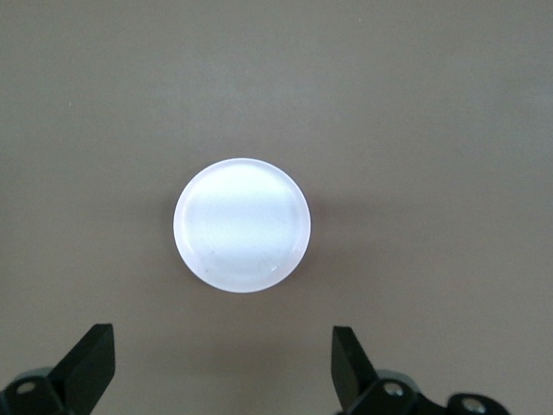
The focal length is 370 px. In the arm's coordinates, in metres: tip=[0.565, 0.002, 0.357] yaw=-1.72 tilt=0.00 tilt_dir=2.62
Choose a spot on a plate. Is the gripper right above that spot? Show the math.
Plate: pixel (241, 213)
Spot straight below the gripper: (241, 211)
Offset right in the picture ≈ 0.000 m
Offset up in the picture ≈ -0.002 m
Picture right, in the arm's axes = (cos(yaw), sin(yaw)) = (cos(-1.72), sin(-1.72)) = (-0.149, -0.989)
Picture up, in the arm's axes = (-sin(yaw), cos(yaw)) = (0.989, -0.149)
Move = offset right · picture right + offset up · picture up = 0.000 · (-0.149, -0.989) + (-0.002) · (0.989, -0.149) = (-0.002, 0.000) m
Goal = tip + move = (0.565, 0.002) + (-0.002, 0.000) = (0.563, 0.002) m
Distance to move = √((-0.002)² + 0.000²) = 0.002 m
Lined up (within 0.02 m)? 0.002 < 0.02, so yes
